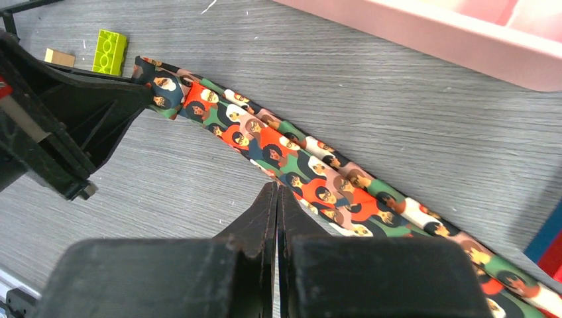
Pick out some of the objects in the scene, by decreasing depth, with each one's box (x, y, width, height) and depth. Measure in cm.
1. lime green toy brick: [92, 30, 35, 46], 30.3 cm
2. pink plastic bin: [274, 0, 288, 91], 10.6 cm

